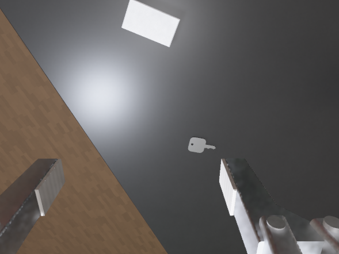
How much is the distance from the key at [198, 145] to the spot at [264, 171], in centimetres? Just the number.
12.9

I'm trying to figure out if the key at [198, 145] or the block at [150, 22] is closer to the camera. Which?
block

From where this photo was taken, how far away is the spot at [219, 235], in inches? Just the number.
20.1

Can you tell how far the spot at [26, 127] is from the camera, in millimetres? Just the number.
1193

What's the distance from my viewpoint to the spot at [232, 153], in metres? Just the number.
0.435

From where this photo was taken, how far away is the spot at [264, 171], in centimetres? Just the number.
45.0

